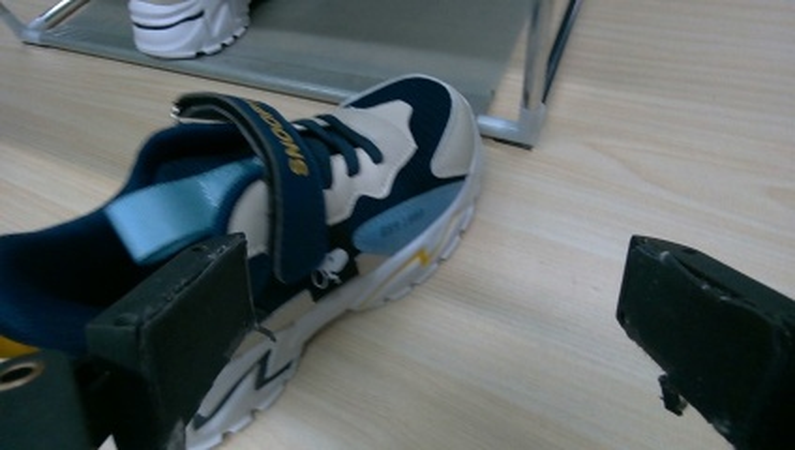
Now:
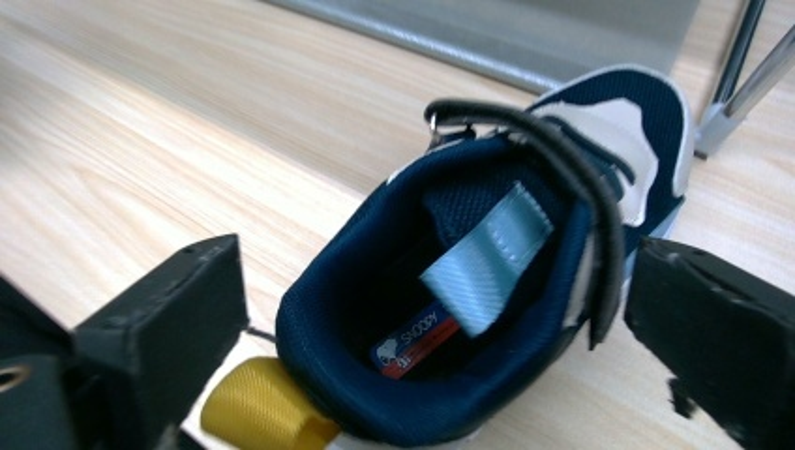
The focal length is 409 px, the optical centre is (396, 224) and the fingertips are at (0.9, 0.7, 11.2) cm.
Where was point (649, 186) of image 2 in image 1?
[401, 166]
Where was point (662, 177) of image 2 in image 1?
[419, 159]
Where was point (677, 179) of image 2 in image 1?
[438, 161]
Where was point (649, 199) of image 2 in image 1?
[399, 176]
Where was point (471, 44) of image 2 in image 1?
[331, 81]
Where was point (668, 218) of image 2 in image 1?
[429, 194]
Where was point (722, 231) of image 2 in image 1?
[544, 208]
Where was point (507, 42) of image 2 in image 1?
[361, 75]
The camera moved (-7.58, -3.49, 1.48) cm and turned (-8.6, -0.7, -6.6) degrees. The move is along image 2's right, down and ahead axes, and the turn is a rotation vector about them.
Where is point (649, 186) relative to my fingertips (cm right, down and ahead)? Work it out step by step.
In image 1: (401, 166)
Lens distortion: small
With the camera's turn undone = (401, 166) rotated by (8.6, 0.7, 6.6) degrees = (417, 103)
Disparity in x = 417 - 649 = -232 px
Pixels from centre = 417 - 396 = 21 px
Depth = (focal length * move right - pixels from centre * move ahead) / disparity = (409 * (-7.58) - 21 * 1.48) / (-232) = (-3100.22 - 31.08) / (-232) = -3131.3 / (-232) = 13.5 cm
Right of the camera = (x - centre x) * depth / focal length = (649 - 396) * 13.5 / 409 = 8.4 cm
Down from the camera = (y - centre y) * depth / focal length = (186 - 224) * 13.5 / 409 = -1.3 cm
From the fingertips = (right, down, depth) - fingertips = (8.4, -1.3, 13.5) - (0.9, 0.7, 11.2) = (7.5, -2.0, 2.3) cm
Would closing now pinch that exact spot? no
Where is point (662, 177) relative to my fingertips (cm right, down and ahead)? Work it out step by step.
In image 1: (419, 159)
Lens distortion: small
With the camera's turn undone = (419, 159) rotated by (8.6, 0.7, 6.6) degrees = (436, 98)
Disparity in x = 436 - 662 = -226 px
Pixels from centre = 436 - 396 = 40 px
Depth = (focal length * move right - pixels from centre * move ahead) / disparity = (409 * (-7.58) - 40 * 1.48) / (-226) = (-3100.22 - 59.2) / (-226) = -3159.42 / (-226) = 14.0 cm
Right of the camera = (x - centre x) * depth / focal length = (662 - 396) * 14.0 / 409 = 9.1 cm
Down from the camera = (y - centre y) * depth / focal length = (177 - 224) * 14.0 / 409 = -1.6 cm
From the fingertips = (right, down, depth) - fingertips = (9.1, -1.6, 14.0) - (0.9, 0.7, 11.2) = (8.2, -2.3, 2.8) cm
Would closing now pinch that exact spot? no
